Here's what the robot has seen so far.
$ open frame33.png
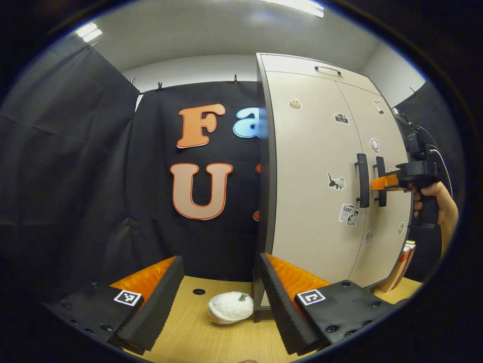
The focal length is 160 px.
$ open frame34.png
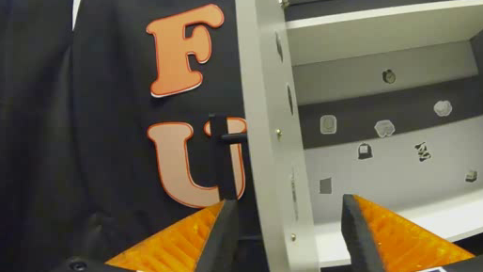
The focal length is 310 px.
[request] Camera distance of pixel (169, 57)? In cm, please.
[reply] Approx. 64.4 centimetres
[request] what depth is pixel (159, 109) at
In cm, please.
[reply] Approx. 67.7 centimetres
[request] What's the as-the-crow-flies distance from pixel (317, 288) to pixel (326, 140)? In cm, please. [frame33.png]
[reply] Approx. 40.3 centimetres
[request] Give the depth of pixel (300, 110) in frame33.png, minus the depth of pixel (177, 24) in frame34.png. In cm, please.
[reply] -23.6 centimetres
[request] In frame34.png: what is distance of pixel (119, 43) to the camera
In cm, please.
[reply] Approx. 66.3 centimetres
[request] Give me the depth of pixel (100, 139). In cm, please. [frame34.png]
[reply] Approx. 70.9 centimetres
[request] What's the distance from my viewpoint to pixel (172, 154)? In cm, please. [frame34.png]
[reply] Approx. 68.8 centimetres
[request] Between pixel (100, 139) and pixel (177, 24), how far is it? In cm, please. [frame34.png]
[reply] Approx. 37.6 centimetres
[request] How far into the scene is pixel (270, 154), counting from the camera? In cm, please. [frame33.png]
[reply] Approx. 38.0 centimetres
